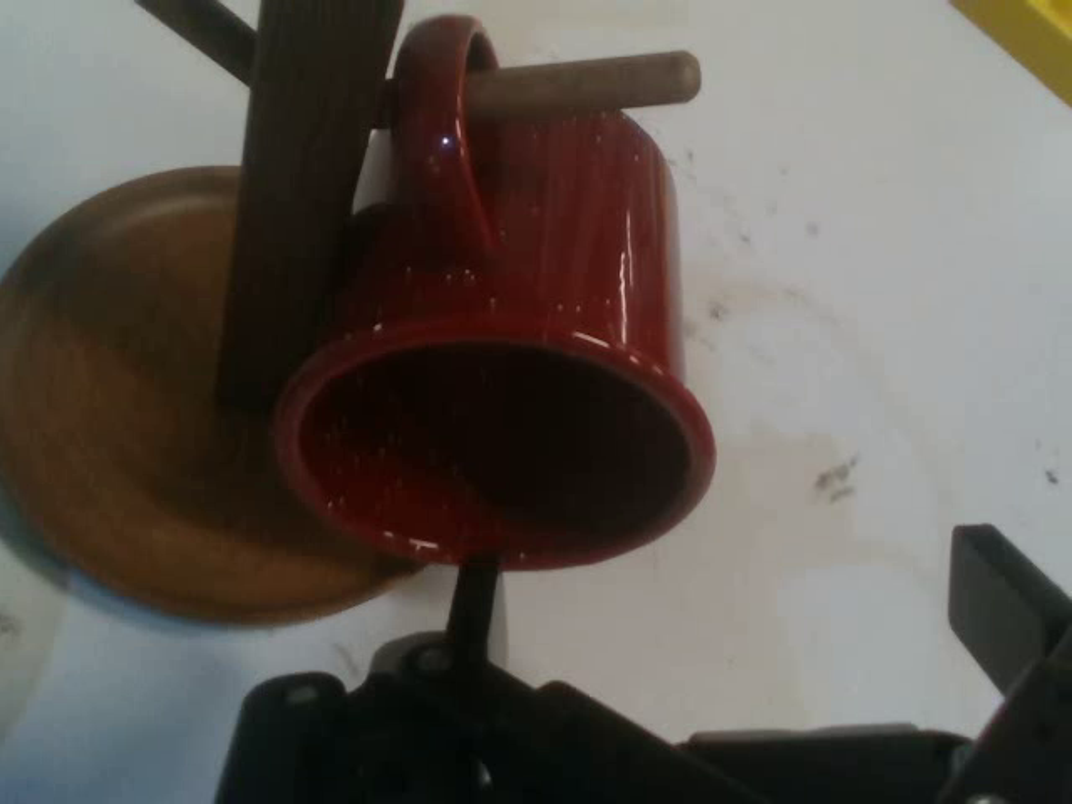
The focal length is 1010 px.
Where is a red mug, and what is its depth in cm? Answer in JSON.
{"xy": [489, 402], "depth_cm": 29.0}
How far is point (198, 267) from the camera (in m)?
0.31
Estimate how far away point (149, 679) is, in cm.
26.6
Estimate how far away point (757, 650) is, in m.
0.33
